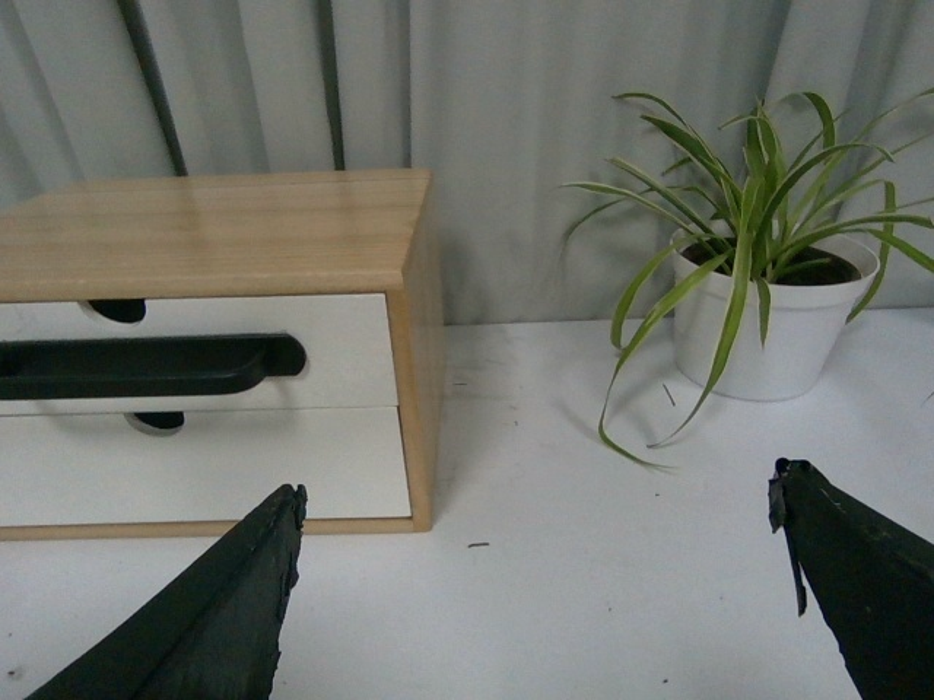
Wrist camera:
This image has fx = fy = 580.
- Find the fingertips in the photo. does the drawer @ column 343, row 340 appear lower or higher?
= higher
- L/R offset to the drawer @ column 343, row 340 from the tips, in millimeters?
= left by 80
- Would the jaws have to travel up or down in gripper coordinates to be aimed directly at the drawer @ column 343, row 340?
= down
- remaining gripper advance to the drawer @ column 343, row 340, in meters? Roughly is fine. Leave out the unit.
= 0.22
